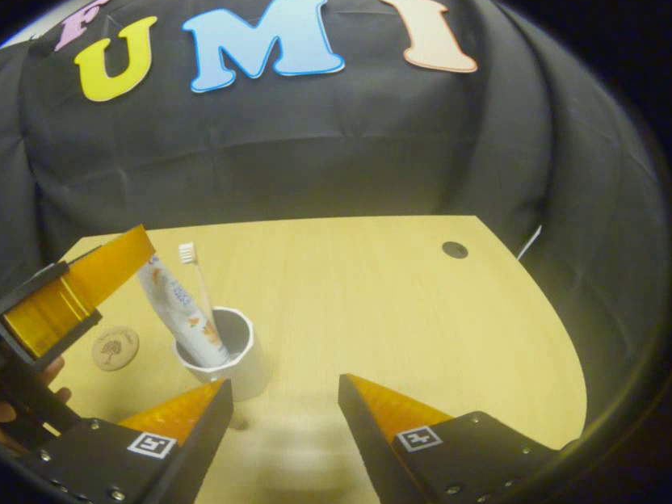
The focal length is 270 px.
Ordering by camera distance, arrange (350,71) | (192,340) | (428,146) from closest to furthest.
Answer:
(192,340) → (350,71) → (428,146)

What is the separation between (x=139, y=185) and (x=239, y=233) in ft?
1.209

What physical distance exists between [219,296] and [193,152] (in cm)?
42.6

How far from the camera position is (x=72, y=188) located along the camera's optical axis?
497mm

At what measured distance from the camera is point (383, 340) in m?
0.311

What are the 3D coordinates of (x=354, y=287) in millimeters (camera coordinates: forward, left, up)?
(394, -30, -61)

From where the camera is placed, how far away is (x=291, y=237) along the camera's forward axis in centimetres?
52.2

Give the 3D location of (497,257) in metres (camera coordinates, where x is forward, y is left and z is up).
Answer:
(0.454, -0.331, -0.008)

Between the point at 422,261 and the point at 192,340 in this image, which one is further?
the point at 422,261

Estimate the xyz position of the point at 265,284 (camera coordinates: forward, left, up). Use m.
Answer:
(0.401, 0.111, -0.059)

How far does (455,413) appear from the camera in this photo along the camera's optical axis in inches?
8.48

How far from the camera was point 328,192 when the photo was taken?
58.7 centimetres

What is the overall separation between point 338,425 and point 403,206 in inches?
20.73

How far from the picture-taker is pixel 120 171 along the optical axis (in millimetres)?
517

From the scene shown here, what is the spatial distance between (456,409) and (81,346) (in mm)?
540

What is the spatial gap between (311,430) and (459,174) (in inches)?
24.57

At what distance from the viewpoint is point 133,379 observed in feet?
0.721

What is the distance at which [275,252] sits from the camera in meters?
0.478

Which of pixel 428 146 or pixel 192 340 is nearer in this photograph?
pixel 192 340

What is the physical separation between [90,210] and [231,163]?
54.8 cm

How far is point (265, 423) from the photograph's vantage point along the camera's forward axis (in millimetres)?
210

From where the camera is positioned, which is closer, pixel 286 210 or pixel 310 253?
pixel 310 253

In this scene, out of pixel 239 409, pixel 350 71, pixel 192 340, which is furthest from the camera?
pixel 350 71
